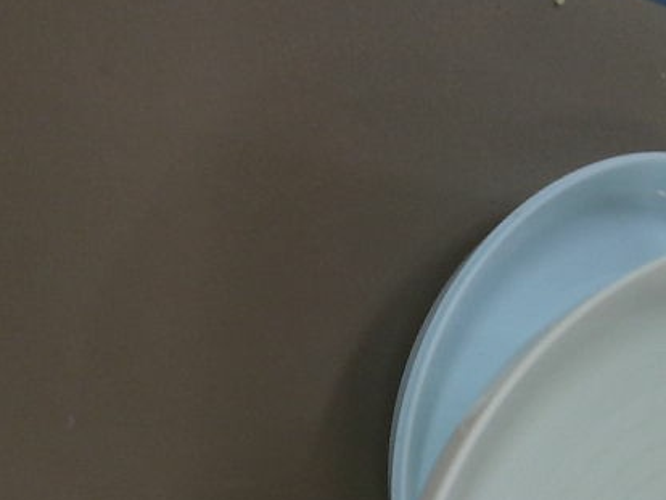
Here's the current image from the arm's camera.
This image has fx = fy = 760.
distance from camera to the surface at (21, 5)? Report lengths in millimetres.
188 millimetres

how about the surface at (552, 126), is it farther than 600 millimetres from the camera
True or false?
False

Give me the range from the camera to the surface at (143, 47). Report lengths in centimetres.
19.8 centimetres

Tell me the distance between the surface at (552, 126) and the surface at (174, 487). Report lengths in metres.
0.159 metres

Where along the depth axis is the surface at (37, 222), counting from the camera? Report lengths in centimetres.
18.8 centimetres

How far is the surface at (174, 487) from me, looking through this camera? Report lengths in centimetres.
19.9 centimetres

